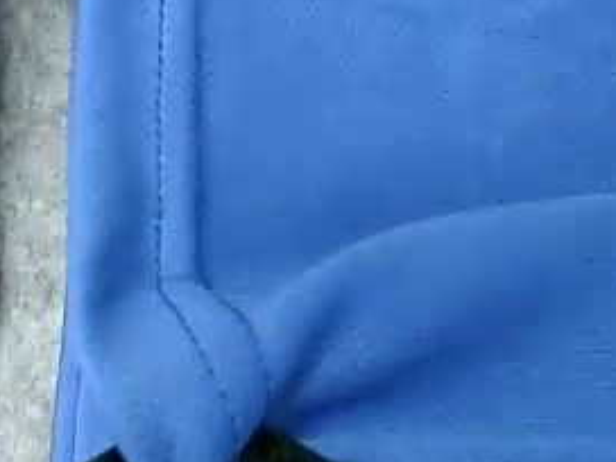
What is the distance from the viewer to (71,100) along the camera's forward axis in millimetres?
178

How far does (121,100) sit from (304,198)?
3.7cm

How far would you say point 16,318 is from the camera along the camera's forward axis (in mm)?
193

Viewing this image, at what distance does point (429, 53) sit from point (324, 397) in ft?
0.244

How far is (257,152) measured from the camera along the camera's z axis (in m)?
0.184

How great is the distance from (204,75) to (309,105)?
19 millimetres

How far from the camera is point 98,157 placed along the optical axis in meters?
0.173

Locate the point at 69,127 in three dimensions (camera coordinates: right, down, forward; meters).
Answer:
(-0.045, -0.019, 0.192)

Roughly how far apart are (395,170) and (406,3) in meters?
0.031

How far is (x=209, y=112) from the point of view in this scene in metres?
0.183

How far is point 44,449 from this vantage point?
0.638 ft

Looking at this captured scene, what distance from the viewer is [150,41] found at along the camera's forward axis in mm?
181

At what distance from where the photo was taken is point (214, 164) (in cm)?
18.2

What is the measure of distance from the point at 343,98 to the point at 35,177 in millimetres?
59

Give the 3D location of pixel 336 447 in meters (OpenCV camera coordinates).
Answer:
(0.004, 0.031, 0.147)

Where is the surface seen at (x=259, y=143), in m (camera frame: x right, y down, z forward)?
(-0.009, -0.016, 0.184)

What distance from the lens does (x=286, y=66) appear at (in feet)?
0.612
